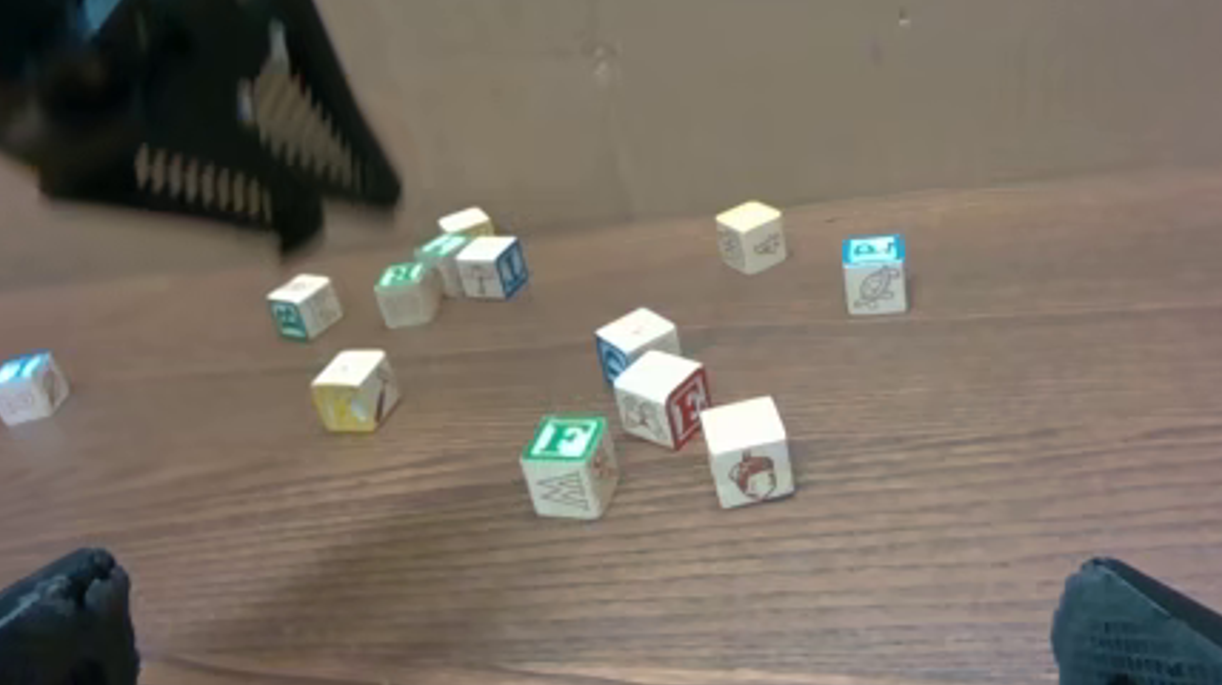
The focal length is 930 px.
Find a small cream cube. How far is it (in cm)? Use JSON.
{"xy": [355, 383], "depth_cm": 47.1}
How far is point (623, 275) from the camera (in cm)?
58.4
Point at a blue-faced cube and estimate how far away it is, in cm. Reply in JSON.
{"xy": [27, 386], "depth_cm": 56.3}
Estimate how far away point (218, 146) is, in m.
0.242
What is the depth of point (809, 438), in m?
0.404
